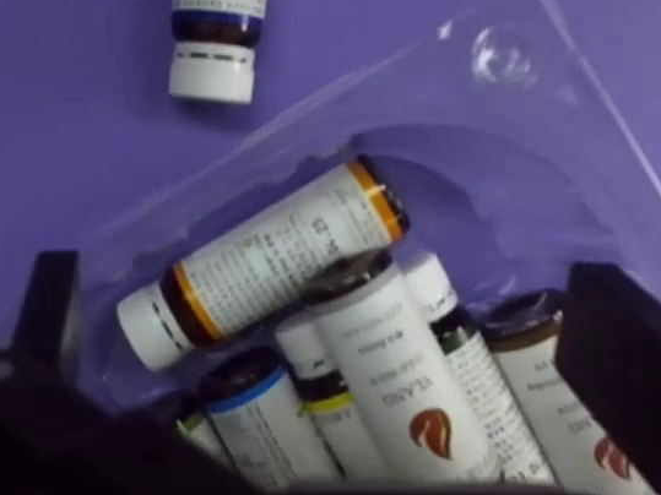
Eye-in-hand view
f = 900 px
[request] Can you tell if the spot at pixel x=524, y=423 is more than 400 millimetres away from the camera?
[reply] No.
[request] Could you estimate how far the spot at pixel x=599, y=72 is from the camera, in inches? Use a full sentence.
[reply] The camera is separated from the spot at pixel x=599, y=72 by 10.1 inches.
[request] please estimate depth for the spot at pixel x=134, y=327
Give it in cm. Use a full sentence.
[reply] The spot at pixel x=134, y=327 has a depth from the camera of 22.4 centimetres.
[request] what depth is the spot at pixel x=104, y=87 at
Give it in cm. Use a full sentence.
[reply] The camera is separated from the spot at pixel x=104, y=87 by 24.1 centimetres.
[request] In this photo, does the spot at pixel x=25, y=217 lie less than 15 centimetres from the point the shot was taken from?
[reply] No.
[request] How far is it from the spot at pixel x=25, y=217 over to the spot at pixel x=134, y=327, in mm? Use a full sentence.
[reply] Between the spot at pixel x=25, y=217 and the spot at pixel x=134, y=327, the distance is 50 millimetres.
